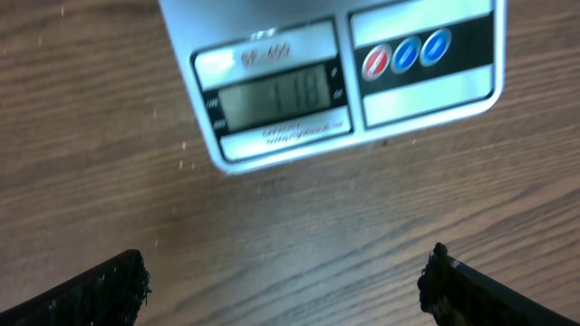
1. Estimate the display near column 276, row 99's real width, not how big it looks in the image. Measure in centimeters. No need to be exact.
roughly 2 cm
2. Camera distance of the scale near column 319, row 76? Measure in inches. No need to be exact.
The camera is 6 in from the scale near column 319, row 76.
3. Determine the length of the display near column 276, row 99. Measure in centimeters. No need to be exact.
About 5 cm, I think.
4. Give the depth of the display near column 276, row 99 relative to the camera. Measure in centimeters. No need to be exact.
Approximately 14 cm.
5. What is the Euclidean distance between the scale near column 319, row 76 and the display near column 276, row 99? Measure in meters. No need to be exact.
Around 0.02 m, point to point.
